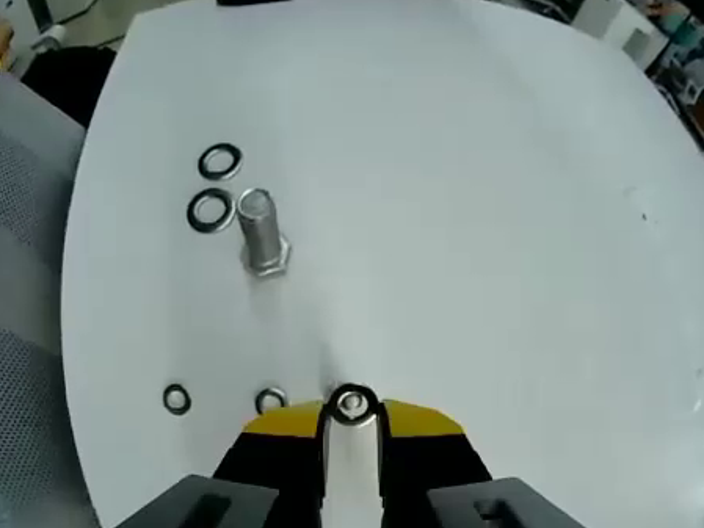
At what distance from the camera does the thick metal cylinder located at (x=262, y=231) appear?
About 6.2 in.
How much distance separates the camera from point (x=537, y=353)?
About 8.4 in.
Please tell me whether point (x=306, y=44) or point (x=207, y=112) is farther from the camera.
Point (x=306, y=44).
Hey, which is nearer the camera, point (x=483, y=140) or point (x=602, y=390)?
Point (x=602, y=390).
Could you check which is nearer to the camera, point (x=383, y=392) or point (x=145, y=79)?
Point (x=383, y=392).
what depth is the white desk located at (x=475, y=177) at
About 10.3 in.
